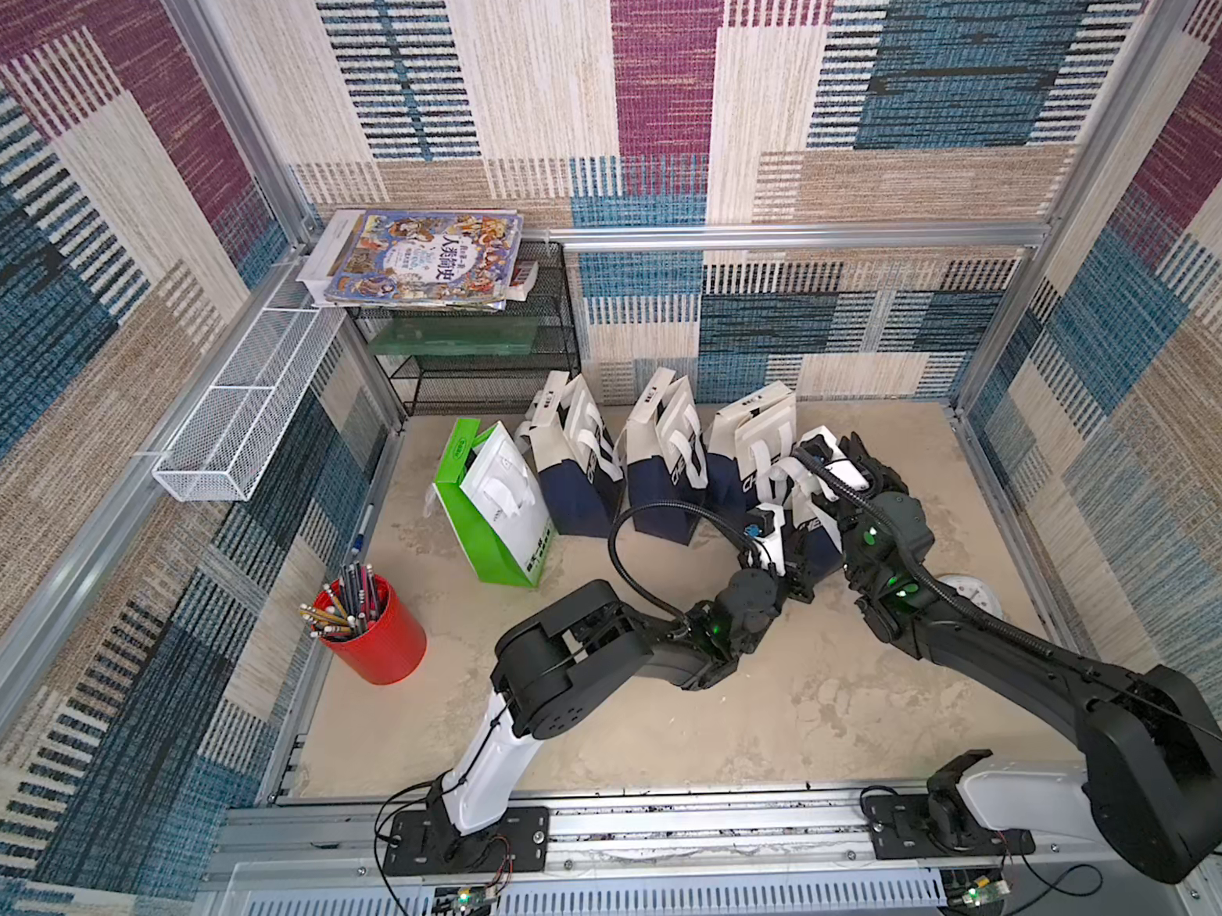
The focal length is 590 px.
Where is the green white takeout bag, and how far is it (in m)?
(490, 498), 0.808 m
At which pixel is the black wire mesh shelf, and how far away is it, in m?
(433, 360), 1.159 m
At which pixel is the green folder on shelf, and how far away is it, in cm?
(431, 335), 100.0 cm
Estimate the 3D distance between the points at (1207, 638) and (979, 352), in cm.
62.3
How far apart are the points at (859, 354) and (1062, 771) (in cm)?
82.3
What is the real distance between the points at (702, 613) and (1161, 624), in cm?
61.8
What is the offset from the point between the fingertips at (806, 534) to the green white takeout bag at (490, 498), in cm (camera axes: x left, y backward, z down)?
44.6, 6.1, -5.7
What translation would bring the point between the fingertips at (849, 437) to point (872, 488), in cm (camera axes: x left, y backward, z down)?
-0.2, 8.2, 6.5
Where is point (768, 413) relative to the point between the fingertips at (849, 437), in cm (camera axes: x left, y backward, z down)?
10.1, -4.4, -3.5
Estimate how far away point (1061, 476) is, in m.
0.985
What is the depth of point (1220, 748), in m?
0.437
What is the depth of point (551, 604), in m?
0.559
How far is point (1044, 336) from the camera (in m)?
1.017
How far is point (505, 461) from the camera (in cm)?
84.9
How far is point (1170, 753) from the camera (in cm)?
46.5
